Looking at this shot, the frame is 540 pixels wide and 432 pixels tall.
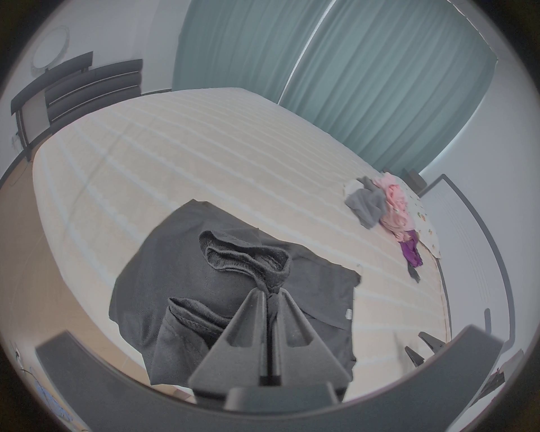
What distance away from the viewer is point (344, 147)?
1011 mm

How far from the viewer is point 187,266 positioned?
0.158 metres

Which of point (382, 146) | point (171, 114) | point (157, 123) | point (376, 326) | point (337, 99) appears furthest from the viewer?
point (382, 146)

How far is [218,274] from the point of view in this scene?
0.157m

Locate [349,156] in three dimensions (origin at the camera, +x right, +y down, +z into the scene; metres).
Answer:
(0.552, -0.411, 0.885)

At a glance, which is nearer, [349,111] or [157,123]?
[157,123]

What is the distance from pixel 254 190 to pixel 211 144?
192 millimetres

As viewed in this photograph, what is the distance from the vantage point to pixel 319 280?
0.759ft

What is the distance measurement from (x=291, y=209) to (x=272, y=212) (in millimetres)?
54

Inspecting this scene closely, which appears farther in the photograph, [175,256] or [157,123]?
[157,123]

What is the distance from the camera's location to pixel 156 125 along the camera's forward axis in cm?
32.9

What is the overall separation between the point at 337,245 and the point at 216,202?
0.938 feet

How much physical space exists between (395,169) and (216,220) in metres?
1.881

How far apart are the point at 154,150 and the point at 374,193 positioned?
2.126ft

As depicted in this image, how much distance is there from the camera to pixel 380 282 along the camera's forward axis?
31.6cm

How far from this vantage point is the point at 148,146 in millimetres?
275

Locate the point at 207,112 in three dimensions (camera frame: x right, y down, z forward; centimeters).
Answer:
(-24.8, -41.1, 47.7)

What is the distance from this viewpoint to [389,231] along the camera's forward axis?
19.98 inches

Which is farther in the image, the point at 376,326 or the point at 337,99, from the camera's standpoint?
the point at 337,99

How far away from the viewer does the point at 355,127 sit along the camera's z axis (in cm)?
114.7

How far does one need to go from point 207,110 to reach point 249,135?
234mm

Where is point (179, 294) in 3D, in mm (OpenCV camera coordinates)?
(-101, 88, 137)

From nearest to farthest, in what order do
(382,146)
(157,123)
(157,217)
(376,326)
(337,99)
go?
(157,217)
(376,326)
(157,123)
(337,99)
(382,146)
